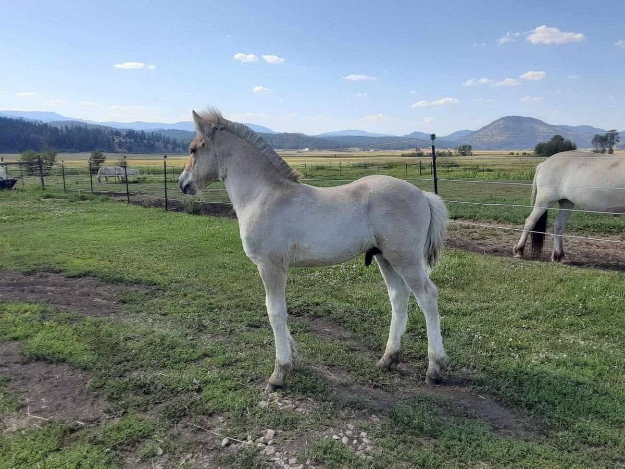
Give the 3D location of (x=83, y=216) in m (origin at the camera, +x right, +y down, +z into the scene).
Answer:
(-8.28, -0.65, 13.66)

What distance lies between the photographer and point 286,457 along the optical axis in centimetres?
280

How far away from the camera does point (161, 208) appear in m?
15.9

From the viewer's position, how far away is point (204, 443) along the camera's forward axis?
9.70 ft

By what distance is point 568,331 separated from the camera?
15.3 ft

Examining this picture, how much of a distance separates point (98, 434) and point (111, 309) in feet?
9.99

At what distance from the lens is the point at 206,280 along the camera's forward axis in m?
6.99

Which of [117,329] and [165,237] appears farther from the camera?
[165,237]

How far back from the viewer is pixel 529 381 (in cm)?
367

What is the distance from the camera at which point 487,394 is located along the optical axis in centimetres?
360

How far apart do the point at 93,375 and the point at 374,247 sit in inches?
125

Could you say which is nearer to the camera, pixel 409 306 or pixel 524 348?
pixel 524 348

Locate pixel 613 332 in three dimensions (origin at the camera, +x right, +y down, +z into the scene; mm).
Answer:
(3592, 1164, 4516)

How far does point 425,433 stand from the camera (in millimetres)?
3055

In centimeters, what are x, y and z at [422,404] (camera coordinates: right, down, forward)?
(99, 153, 341)

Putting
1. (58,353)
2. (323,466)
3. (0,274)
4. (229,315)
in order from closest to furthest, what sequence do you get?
(323,466)
(58,353)
(229,315)
(0,274)

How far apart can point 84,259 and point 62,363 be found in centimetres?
473

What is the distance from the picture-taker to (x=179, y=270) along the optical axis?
7555 millimetres

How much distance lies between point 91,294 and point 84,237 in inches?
185

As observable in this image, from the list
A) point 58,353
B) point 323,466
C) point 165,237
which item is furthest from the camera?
point 165,237

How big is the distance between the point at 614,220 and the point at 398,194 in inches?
387

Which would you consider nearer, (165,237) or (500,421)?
(500,421)

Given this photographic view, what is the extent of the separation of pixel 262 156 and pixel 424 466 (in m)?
3.17
